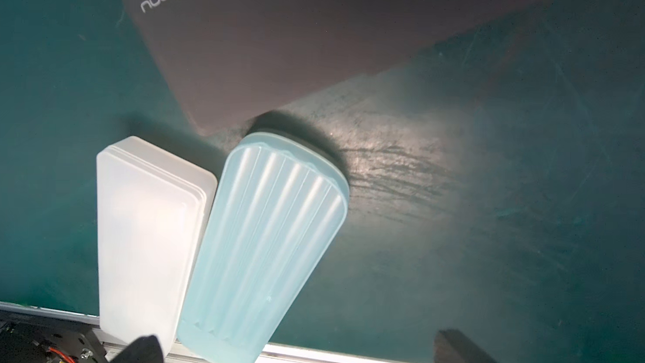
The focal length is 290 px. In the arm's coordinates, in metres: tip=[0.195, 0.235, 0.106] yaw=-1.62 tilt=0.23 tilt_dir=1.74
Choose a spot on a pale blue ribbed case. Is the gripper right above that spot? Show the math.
Pale blue ribbed case: pixel (279, 208)
Going straight down, the gripper lands at: (326, 215)
Gap right in the picture ≈ -0.027 m
Gap up in the picture ≈ 0.000 m
Picture right, in the arm's axes = (cos(yaw), sin(yaw)) = (cos(-1.62), sin(-1.62)) = (-0.049, -0.999)
Picture up, in the arm's axes = (-sin(yaw), cos(yaw)) = (0.999, -0.049)
Move = gap right × picture right + gap up × picture up = -0.027 × (-0.049, -0.999) + 0.000 × (0.999, -0.049) = (0.001, 0.027) m
Goal = tip + move = (0.195, 0.235) + (0.001, 0.027) = (0.196, 0.262) m
Length of the move = √(0.001² + 0.027²) = 0.027 m
Lined up (within 0.02 m)? 0.027 ≥ 0.02, so no
